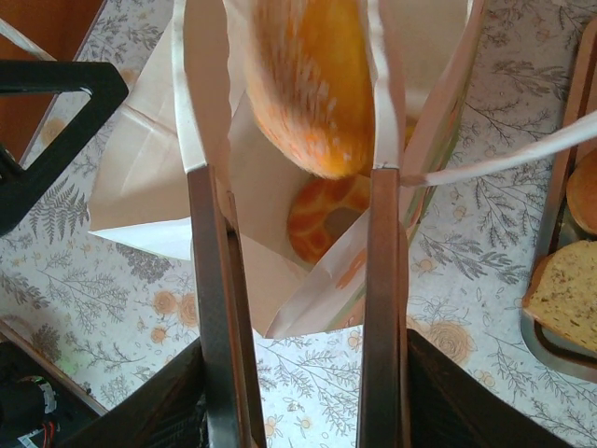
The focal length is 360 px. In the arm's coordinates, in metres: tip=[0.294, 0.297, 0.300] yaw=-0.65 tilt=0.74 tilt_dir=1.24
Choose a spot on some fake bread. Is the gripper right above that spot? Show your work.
Fake bread: pixel (308, 84)
Spot straight below the gripper: (383, 320)
Offset right in the image ≈ -0.002 m
Offset up in the image ≈ 0.087 m
Image right, in the arm's axes = (cos(yaw), sin(yaw)) = (cos(-0.65), sin(-0.65)) = (0.796, -0.605)
Image up, in the arm's axes = (-sin(yaw), cos(yaw)) = (0.605, 0.796)
Move = offset right · image right + offset up · image up = -0.002 · (0.796, -0.605) + 0.087 · (0.605, 0.796) = (0.051, 0.070) m
Goal = tip + move = (0.294, 0.297) + (0.051, 0.070) = (0.345, 0.367) m
Length of the move = √(0.051² + 0.070²) = 0.087 m
Lined up (within 0.02 m)? 0.087 ≥ 0.02, so no
